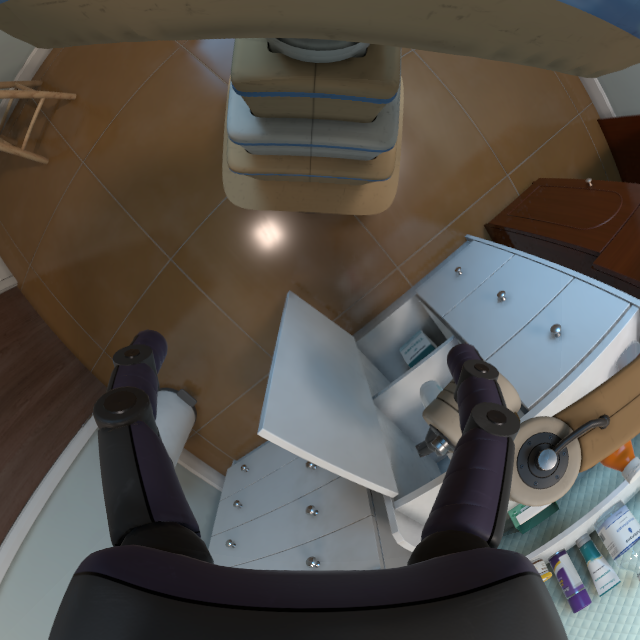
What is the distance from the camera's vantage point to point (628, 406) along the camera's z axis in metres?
0.14

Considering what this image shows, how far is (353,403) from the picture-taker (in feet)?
2.23

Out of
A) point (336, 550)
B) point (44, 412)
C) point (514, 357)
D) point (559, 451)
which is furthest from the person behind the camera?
point (44, 412)

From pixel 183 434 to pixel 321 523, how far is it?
71.6 centimetres

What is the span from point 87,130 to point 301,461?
1565 mm

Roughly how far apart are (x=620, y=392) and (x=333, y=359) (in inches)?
27.27

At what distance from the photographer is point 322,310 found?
115.6 centimetres

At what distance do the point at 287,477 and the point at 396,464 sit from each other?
0.54 m

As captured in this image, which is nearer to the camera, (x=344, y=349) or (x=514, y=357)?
(x=514, y=357)

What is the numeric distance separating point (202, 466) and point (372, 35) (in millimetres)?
1744

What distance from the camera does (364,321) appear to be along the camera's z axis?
117.9 cm

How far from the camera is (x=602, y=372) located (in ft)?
1.28

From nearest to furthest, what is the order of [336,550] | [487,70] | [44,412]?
1. [336,550]
2. [487,70]
3. [44,412]

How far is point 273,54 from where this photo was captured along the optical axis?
0.758 ft

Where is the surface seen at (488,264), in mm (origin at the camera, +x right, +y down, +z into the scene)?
(506, -167, 821)

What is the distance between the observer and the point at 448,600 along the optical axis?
0.03 m

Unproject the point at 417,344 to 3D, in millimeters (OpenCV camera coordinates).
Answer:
(351, 88, 1069)

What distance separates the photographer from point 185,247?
1.04 meters

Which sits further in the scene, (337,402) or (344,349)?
(344,349)

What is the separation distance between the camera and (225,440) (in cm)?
140.1

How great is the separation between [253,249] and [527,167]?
3.755 ft

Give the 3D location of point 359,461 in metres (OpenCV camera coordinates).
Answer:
(0.070, 0.251, 0.505)

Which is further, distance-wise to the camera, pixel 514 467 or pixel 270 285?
pixel 270 285
